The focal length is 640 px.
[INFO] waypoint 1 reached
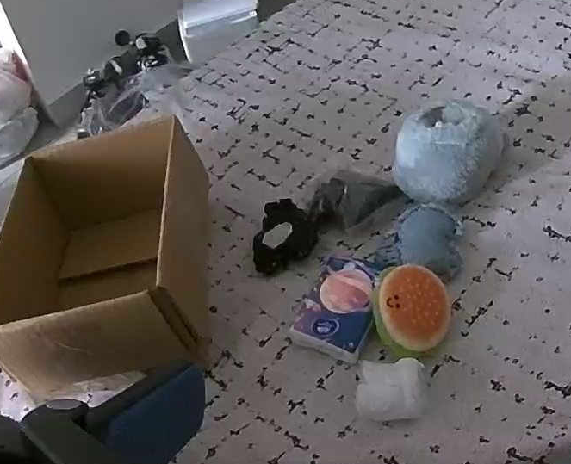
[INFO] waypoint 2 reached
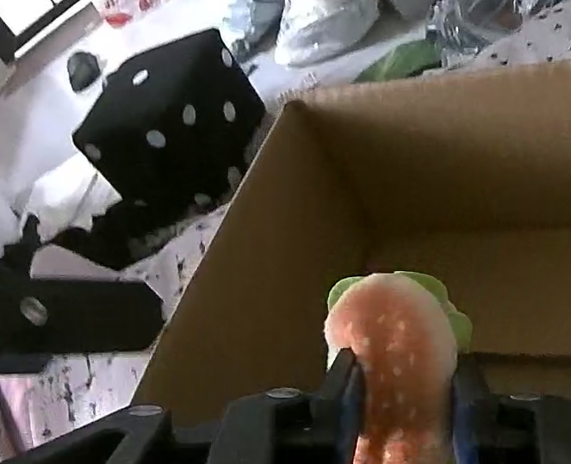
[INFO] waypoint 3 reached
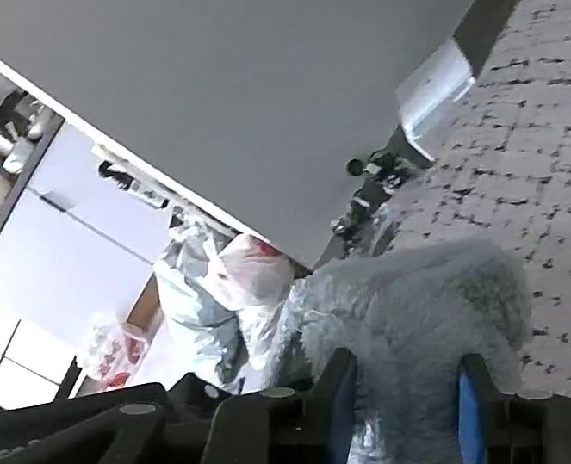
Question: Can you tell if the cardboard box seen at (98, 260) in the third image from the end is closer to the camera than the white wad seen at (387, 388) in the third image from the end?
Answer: No.

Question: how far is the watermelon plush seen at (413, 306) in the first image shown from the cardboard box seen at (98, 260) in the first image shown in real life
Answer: The direct distance between the cardboard box seen at (98, 260) in the first image shown and the watermelon plush seen at (413, 306) in the first image shown works out to 30.5 cm.

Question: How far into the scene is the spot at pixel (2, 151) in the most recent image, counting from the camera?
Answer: The spot at pixel (2, 151) in the most recent image has a depth from the camera of 258.6 cm.

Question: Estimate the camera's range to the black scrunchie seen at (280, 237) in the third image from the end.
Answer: Measured from the camera, the black scrunchie seen at (280, 237) in the third image from the end is 52.5 cm away.

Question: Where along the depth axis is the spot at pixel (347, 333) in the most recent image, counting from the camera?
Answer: The picture puts the spot at pixel (347, 333) in the most recent image at a depth of 15.1 cm.

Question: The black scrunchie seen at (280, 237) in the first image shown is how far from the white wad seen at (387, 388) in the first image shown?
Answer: The Euclidean distance from the white wad seen at (387, 388) in the first image shown to the black scrunchie seen at (280, 237) in the first image shown measures 17.8 cm.

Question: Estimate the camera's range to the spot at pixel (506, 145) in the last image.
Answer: The z-distance from the camera to the spot at pixel (506, 145) in the last image is 49.4 cm.

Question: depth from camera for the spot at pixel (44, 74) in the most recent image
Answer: The spot at pixel (44, 74) in the most recent image appears at a camera distance of 128.9 cm.

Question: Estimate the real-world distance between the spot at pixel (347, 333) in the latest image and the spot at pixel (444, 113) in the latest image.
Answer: The distance from the spot at pixel (347, 333) in the latest image to the spot at pixel (444, 113) in the latest image is 126.0 cm.

